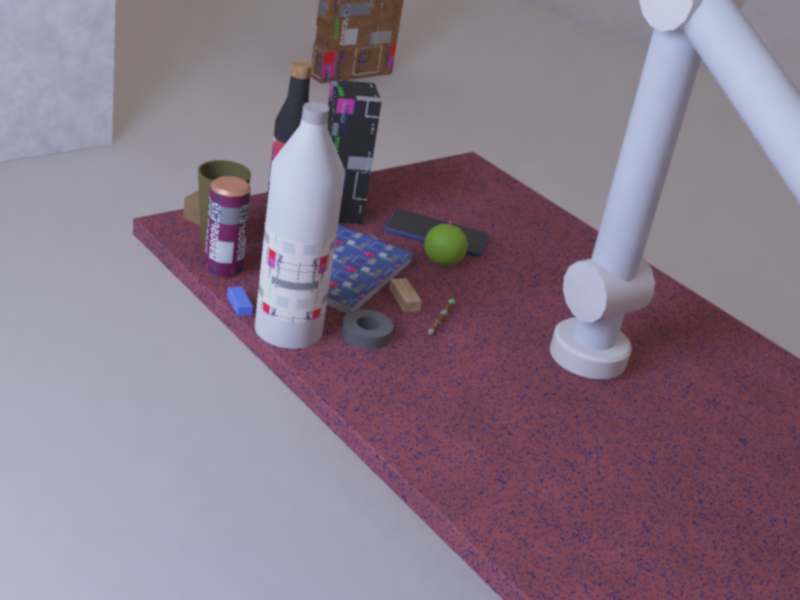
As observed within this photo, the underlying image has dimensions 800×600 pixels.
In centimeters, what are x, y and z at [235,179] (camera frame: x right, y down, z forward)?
(-22.1, -16.2, 150.7)

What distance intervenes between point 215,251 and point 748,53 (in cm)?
73.0

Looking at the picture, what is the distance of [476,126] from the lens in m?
3.89

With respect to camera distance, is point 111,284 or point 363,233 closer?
point 363,233

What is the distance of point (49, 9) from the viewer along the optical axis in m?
2.99

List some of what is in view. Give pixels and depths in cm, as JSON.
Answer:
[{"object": "pen", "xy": [441, 317], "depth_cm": 153.1}, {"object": "phone", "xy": [422, 225], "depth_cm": 175.1}]

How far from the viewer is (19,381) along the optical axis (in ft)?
7.66

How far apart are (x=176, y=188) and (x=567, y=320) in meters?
1.88

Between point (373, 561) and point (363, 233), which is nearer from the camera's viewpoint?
point (363, 233)

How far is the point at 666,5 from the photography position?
1.24 m

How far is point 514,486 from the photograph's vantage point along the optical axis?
1267 millimetres

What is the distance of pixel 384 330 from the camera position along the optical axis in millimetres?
1462

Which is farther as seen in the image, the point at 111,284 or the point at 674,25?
the point at 111,284

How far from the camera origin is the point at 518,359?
58.58 inches

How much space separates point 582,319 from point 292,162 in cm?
42.8

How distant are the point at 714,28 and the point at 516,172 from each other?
241.9 centimetres

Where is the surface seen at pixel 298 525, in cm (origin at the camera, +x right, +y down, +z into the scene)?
(-19.0, 42.3, 210.4)

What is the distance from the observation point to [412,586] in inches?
79.47
